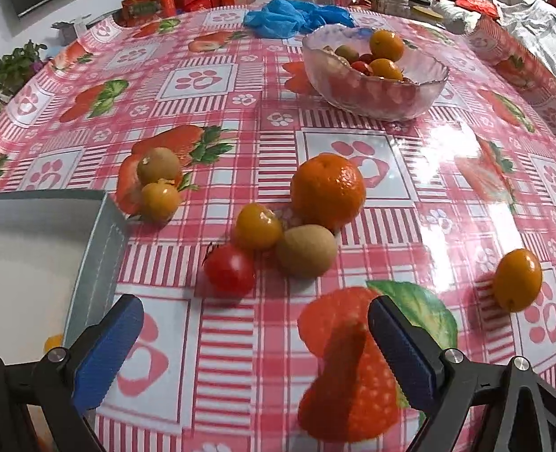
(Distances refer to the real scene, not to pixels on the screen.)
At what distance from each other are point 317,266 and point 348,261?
0.98 inches

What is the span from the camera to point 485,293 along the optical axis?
127 millimetres

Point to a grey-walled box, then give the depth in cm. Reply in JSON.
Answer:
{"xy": [98, 265], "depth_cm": 11.1}

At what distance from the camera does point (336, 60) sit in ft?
0.519

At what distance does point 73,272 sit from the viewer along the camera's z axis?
130 millimetres

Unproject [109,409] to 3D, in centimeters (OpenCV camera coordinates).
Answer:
(-8.0, 9.2, 9.4)

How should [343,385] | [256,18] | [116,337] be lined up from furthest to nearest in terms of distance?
[256,18] > [343,385] > [116,337]

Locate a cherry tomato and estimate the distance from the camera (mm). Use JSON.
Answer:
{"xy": [230, 270], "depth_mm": 117}

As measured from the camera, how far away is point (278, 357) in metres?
0.115

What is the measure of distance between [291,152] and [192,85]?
0.450ft

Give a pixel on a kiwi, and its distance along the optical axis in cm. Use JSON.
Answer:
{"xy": [307, 251], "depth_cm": 12.1}

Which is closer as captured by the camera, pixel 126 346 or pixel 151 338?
pixel 126 346

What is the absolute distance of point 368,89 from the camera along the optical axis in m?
0.166

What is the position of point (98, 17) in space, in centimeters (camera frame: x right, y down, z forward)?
(-129.6, -155.6, 126.8)

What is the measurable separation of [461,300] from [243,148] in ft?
0.556

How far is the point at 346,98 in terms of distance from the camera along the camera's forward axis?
184mm

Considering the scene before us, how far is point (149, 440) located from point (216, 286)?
0.085 m

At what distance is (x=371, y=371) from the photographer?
11.0 cm

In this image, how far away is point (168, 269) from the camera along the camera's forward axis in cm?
13.7

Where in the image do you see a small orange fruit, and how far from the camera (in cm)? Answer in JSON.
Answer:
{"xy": [258, 226], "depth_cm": 12.9}

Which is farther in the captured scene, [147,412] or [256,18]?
[256,18]

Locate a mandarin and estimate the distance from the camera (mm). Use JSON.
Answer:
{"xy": [327, 190], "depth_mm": 129}

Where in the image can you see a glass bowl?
(377, 89)
